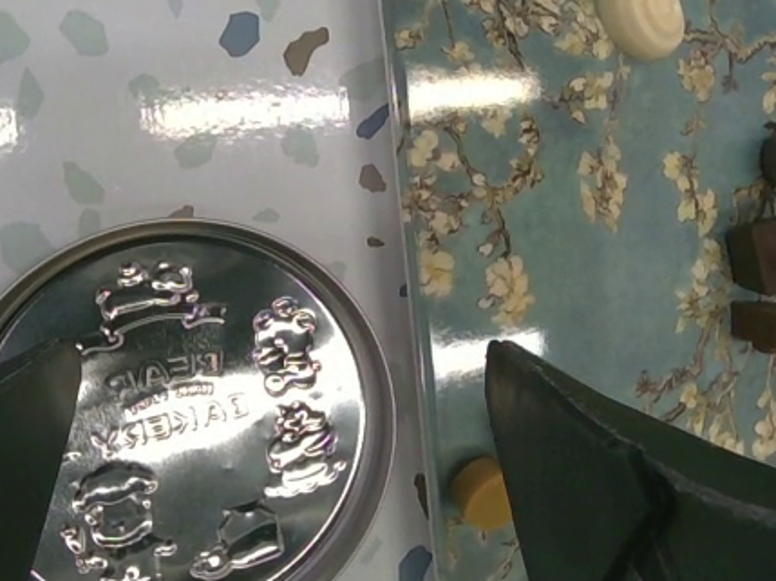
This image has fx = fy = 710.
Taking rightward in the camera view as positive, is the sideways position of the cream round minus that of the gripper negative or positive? positive
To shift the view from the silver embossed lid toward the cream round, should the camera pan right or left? right
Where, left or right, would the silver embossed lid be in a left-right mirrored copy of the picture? right
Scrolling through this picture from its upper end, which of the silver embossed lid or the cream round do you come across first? the cream round
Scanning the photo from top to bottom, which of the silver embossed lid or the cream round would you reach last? the silver embossed lid
